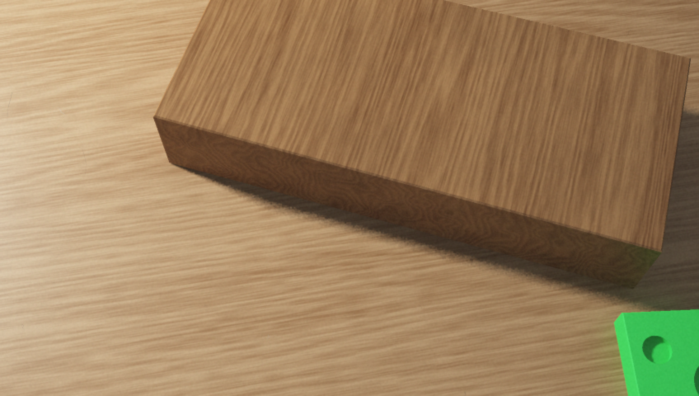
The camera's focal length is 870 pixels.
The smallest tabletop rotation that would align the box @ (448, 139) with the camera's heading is 73°.
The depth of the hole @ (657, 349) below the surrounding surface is 0.3 centimetres.
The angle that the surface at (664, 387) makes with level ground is 0°.
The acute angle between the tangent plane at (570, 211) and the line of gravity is 90°.
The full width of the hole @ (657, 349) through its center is 1.4 centimetres.
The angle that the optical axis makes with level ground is 62°.
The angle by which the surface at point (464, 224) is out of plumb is 0°.
